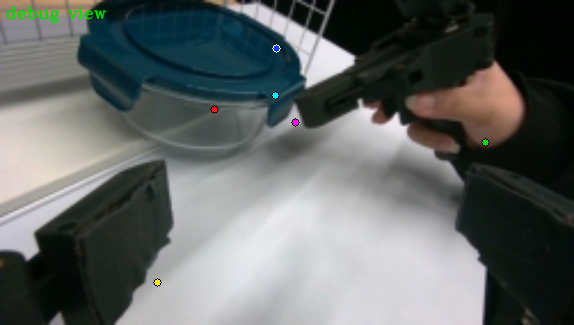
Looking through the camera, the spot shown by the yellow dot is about 165 mm away.
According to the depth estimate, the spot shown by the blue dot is 244 mm from the camera.
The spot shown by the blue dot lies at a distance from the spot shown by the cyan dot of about 69 mm.
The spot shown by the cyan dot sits 197 mm from the camera.
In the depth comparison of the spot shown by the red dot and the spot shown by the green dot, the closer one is the spot shown by the red dot.
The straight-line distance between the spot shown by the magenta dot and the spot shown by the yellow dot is 213 mm.
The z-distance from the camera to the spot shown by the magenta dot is 326 mm.
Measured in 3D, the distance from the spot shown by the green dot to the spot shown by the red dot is 225 mm.
